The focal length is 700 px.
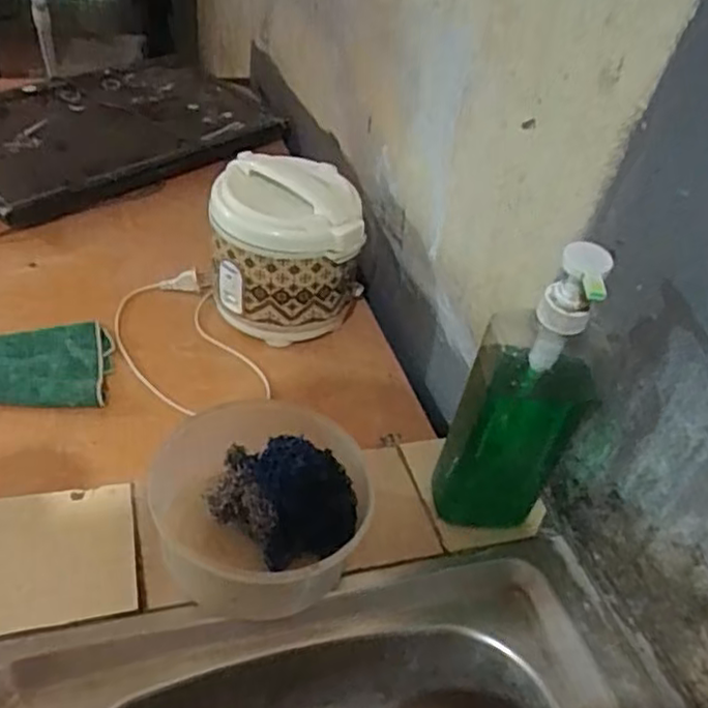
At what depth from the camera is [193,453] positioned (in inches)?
23.71

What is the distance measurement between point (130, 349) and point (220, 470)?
1.111 ft

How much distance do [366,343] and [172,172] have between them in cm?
50.3

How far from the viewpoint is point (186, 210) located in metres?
1.199

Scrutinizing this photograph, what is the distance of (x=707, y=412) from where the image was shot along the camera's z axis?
0.467m

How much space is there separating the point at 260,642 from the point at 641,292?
387 mm

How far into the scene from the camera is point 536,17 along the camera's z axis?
573 mm

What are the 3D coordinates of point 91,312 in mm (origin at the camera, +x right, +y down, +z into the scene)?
(-348, -56, 926)

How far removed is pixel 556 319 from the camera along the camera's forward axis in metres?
0.491

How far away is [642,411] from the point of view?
526 millimetres

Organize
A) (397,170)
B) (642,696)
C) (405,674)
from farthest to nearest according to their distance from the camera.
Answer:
(397,170), (405,674), (642,696)

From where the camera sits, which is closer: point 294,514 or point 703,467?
point 703,467

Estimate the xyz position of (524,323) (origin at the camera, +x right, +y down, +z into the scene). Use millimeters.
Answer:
(129, -23, 528)

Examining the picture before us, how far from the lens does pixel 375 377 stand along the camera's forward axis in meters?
0.867

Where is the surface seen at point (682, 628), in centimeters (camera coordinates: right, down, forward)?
(24.2, 20.2, 51.4)

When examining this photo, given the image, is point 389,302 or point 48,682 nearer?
point 48,682

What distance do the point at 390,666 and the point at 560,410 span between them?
0.255 metres

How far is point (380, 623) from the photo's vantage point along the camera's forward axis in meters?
0.567

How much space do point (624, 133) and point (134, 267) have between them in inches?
28.76

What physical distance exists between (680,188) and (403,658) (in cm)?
41.9

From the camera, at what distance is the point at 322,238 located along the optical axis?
806 millimetres

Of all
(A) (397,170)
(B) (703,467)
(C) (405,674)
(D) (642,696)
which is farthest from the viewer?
(A) (397,170)

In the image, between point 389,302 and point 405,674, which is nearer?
point 405,674
